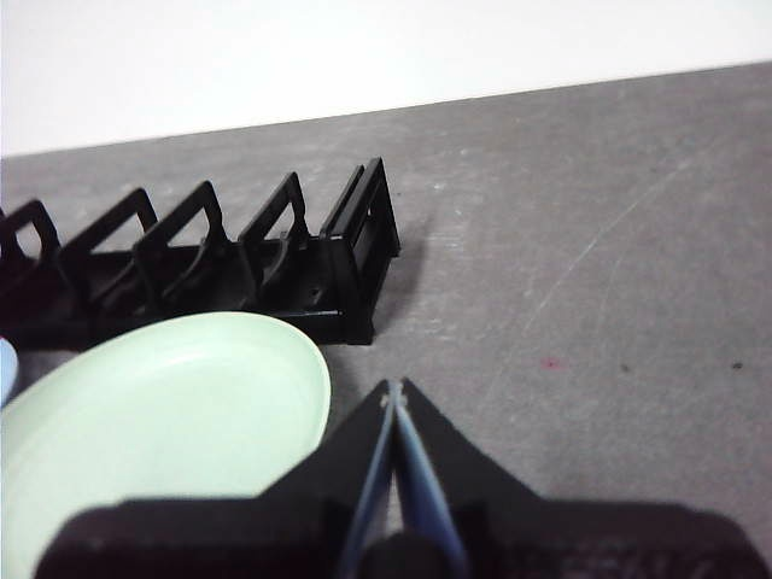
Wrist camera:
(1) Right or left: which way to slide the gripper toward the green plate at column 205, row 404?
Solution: left
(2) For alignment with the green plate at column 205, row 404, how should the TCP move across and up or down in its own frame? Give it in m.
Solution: left 0.114 metres, then down 0.111 metres
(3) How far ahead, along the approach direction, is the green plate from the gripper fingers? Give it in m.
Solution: 0.175 metres
